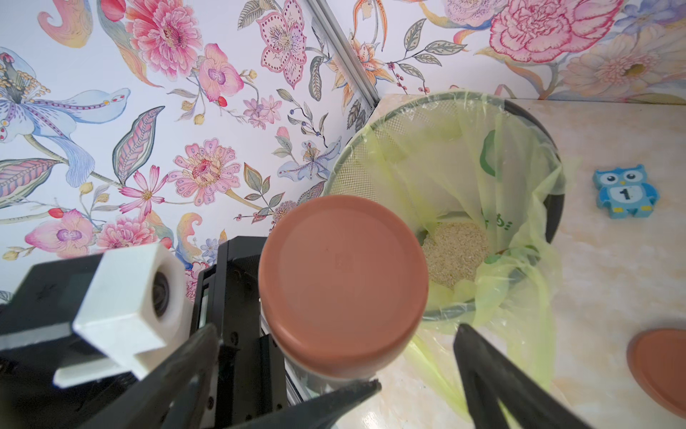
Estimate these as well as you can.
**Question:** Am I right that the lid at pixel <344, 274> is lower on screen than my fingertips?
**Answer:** no

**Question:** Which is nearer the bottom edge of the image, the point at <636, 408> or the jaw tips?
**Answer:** the point at <636, 408>

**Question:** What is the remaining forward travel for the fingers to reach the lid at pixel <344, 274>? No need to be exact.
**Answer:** around 2 cm

